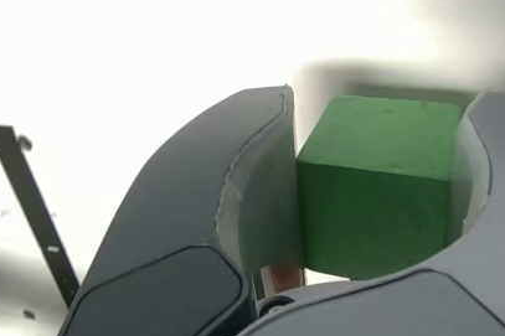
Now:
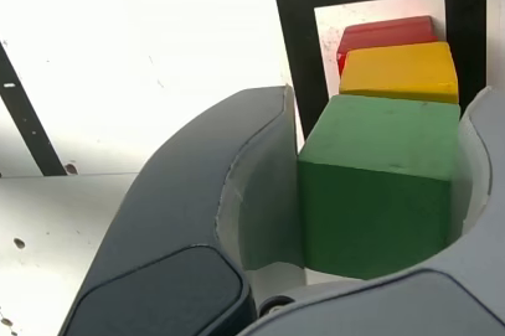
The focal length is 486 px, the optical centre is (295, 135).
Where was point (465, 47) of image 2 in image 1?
out of view
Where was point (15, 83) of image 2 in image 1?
[59, 247]
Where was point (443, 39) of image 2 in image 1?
out of view
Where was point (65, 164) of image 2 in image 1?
hidden
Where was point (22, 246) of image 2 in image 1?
out of view
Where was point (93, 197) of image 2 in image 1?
out of view
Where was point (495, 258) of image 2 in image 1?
on the gripper
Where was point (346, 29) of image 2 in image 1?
hidden
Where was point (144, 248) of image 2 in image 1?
on the gripper
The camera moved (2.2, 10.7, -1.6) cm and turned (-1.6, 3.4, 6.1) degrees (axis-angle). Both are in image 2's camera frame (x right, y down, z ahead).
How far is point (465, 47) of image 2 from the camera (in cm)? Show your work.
Match in image 1: out of view, so can't triangulate
Estimated depth ≈ 23.2 cm
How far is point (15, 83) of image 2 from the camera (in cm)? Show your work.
Match in image 1: (59, 247)
Lens distortion: small
Corrected for the turn = (59, 247) rotated by (1.6, -3.4, -6.1) degrees = (37, 263)
Shift in y = 263 - 83 = 180 px
Pixels from centre = 263 - 135 = 128 px
Depth = (focal length × move down - pixels from centre × move ahead) / shift = (486 × 10.7 - 128 × (-1.6)) / 180 = (5200.2 - (-204.8)) / 180 = 5405 / 180 = 30.0 cm
